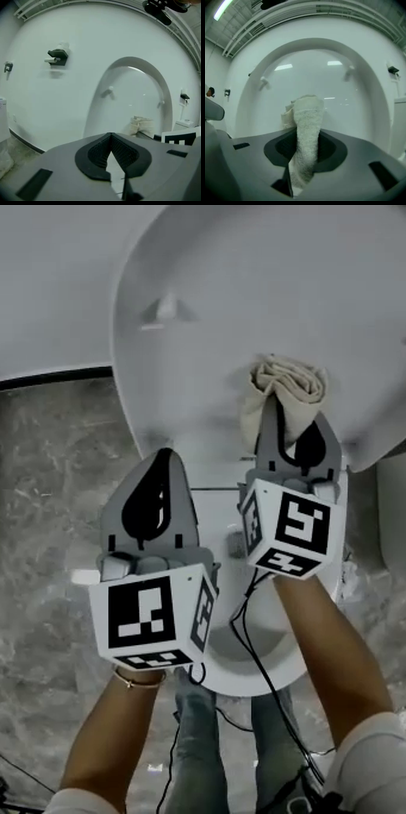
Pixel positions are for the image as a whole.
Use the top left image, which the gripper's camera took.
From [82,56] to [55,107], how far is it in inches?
18.89

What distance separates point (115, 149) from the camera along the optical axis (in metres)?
0.082

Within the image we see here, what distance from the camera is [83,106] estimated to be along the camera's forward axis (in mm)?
500

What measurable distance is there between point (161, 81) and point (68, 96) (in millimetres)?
610

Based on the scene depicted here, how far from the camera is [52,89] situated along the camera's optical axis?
0.484 meters

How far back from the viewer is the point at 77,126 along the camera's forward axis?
0.507m

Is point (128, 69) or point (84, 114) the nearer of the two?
point (128, 69)

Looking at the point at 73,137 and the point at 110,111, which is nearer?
the point at 110,111

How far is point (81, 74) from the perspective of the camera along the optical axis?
488mm

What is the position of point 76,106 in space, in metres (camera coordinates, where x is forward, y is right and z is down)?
(0.499, -0.194, 0.051)

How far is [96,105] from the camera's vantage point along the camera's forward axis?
198mm

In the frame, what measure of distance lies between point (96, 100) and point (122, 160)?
165 mm

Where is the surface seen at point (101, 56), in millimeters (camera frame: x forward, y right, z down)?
(488, -3, -376)

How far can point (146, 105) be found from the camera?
218 millimetres

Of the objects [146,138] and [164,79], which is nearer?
[146,138]

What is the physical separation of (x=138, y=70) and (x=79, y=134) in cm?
61.3

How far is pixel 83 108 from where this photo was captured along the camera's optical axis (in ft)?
1.643
